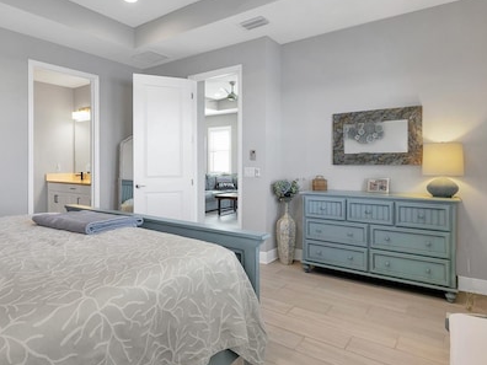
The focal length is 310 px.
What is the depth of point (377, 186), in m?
3.234
